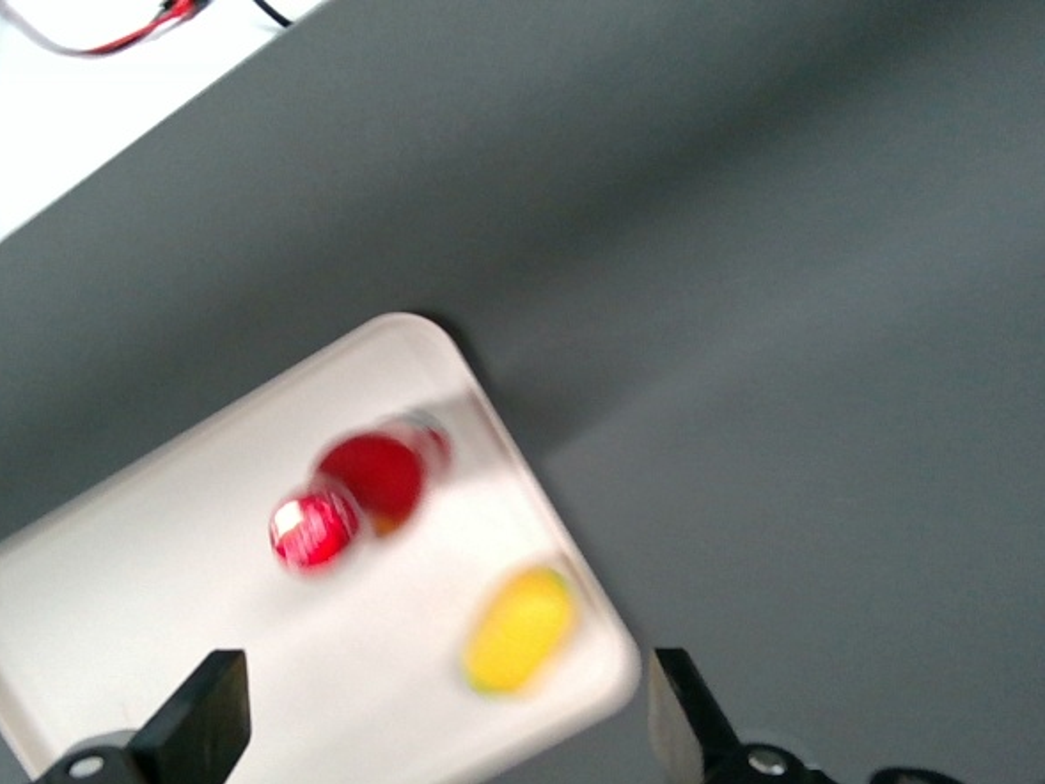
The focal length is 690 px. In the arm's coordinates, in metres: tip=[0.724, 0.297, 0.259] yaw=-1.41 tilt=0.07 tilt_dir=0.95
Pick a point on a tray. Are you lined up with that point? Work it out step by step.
Tray: at (107, 621)
Spot straight below the gripper: (493, 483)
Offset right in the picture ≈ -0.245 m
Offset up in the picture ≈ -0.084 m
Picture right, in the arm's axes = (cos(yaw), sin(yaw)) = (cos(-1.41), sin(-1.41)) = (0.160, -0.987)
Picture up, in the arm's axes = (-sin(yaw), cos(yaw)) = (0.987, 0.160)
Move = offset right × picture right + offset up × picture up = -0.245 × (0.160, -0.987) + (-0.084) × (0.987, 0.160) = (-0.122, 0.228) m
Goal = tip + move = (0.724, 0.297) + (-0.122, 0.228) = (0.602, 0.525) m
Length of the move = √((-0.122)² + 0.228²) = 0.259 m
Lined up (within 0.02 m)? 0.259 ≥ 0.02, so no
